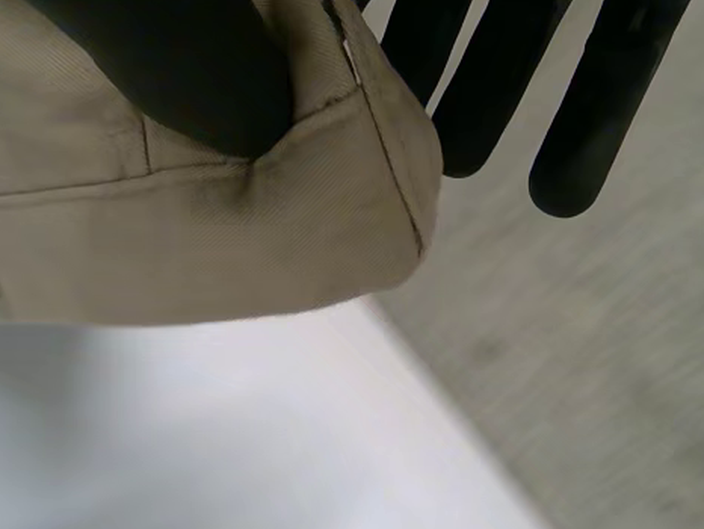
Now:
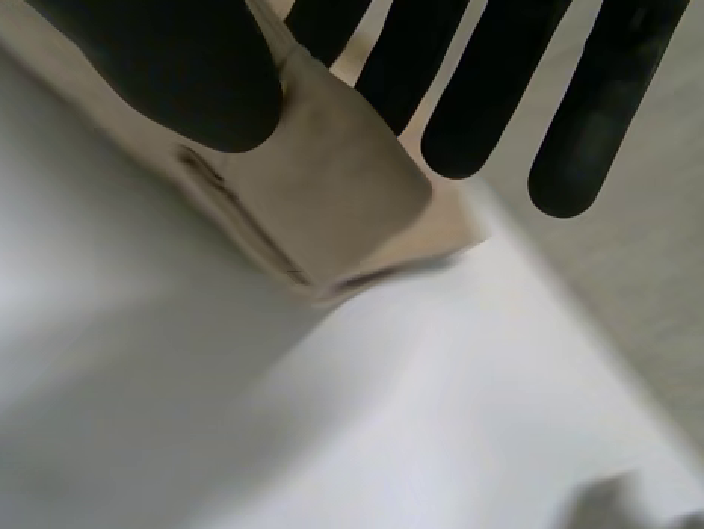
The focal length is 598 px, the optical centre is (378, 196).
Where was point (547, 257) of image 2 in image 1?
[482, 435]
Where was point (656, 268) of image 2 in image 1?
[586, 447]
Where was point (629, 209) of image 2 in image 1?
[556, 387]
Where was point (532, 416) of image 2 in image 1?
out of view
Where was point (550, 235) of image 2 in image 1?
[484, 411]
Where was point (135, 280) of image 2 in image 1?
out of view
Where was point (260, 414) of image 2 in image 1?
out of view
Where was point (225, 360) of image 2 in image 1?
out of view
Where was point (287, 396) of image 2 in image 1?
out of view
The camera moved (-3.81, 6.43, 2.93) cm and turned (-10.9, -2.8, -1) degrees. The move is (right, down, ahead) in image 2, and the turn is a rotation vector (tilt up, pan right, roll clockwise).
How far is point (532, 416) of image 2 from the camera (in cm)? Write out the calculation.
Same point in image 1: out of view, so can't triangulate
Depth by eye ≈ 36.1 cm
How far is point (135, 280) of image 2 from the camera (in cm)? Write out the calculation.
Same point in image 1: out of view, so can't triangulate
Depth by eye ≈ 21.9 cm
